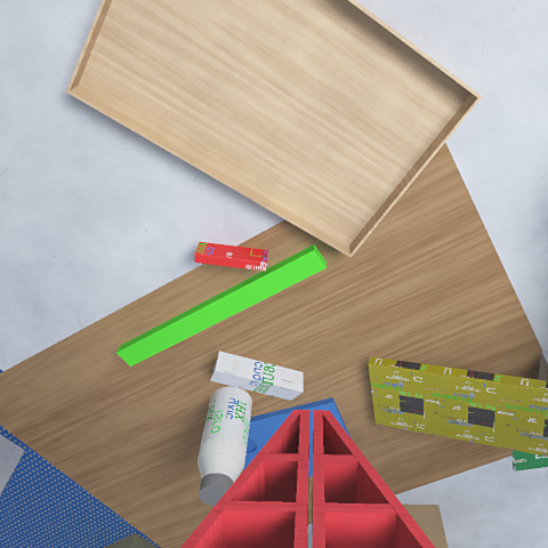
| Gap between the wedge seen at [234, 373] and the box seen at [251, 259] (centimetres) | 11 |
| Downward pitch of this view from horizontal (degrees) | 57 |
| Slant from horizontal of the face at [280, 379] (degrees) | 89 |
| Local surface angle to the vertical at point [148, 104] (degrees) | 90 |
